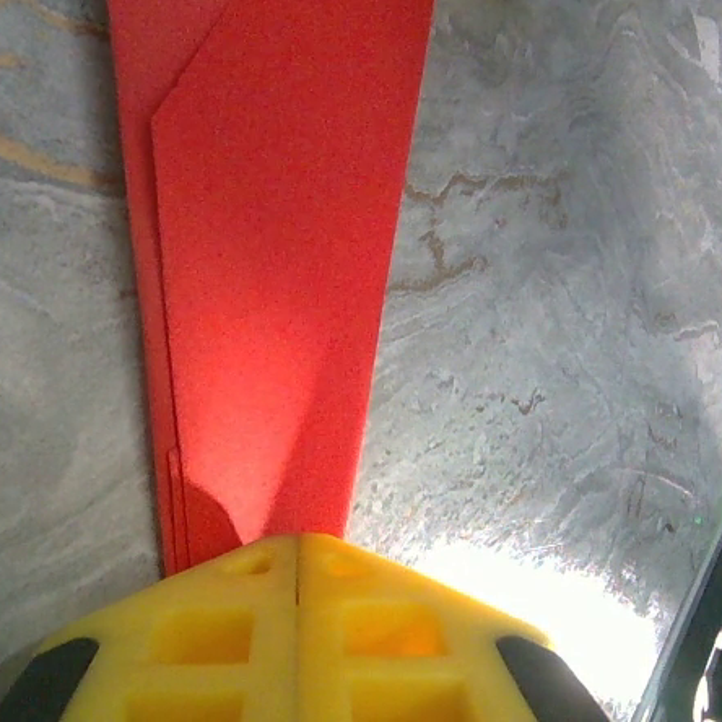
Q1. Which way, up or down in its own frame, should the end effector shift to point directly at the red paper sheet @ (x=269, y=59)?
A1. up

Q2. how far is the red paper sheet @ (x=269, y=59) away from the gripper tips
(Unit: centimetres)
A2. around 7.1 centimetres

